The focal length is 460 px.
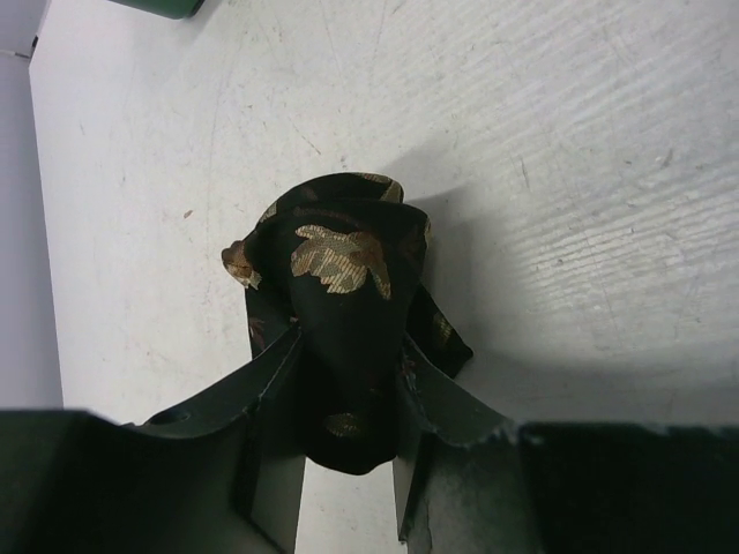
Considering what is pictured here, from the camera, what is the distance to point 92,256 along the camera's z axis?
44.1 cm

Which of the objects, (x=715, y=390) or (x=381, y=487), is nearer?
(x=715, y=390)

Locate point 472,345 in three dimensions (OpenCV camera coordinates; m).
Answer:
(0.034, 0.020, 0.146)

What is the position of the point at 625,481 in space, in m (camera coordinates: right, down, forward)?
(0.017, 0.013, 0.030)

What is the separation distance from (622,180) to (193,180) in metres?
0.244

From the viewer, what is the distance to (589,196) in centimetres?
12.0

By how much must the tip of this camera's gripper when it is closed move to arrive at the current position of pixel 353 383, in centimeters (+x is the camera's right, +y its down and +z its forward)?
(0.2, 0.8, -3.8)

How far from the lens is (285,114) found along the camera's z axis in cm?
21.3

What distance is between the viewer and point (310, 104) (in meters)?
0.200

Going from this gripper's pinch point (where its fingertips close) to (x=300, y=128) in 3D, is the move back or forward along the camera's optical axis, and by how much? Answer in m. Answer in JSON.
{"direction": "forward", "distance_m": 0.056}

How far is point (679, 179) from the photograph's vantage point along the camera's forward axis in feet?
0.346

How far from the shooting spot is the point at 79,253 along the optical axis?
47.4cm

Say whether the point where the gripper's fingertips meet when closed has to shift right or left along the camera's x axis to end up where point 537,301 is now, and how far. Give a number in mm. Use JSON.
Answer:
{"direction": "right", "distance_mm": 54}

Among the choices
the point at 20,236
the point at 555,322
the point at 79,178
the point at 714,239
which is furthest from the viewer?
the point at 20,236

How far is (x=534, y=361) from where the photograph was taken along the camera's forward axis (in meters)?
0.132

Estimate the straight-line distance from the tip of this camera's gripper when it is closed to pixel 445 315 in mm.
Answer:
32

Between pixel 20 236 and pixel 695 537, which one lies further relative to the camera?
pixel 20 236

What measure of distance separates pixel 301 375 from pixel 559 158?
0.091m

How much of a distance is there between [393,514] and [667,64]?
6.57 inches

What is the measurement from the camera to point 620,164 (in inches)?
4.49

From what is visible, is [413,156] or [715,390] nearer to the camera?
[715,390]

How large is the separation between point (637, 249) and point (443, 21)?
0.318 feet

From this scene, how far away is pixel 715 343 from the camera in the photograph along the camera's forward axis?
102 mm

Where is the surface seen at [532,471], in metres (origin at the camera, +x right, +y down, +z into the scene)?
(0.011, 0.013, 0.031)

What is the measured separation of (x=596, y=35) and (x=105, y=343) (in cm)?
44.5

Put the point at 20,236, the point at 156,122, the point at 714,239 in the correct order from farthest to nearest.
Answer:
the point at 20,236, the point at 156,122, the point at 714,239

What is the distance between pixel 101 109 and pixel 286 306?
38.6 centimetres
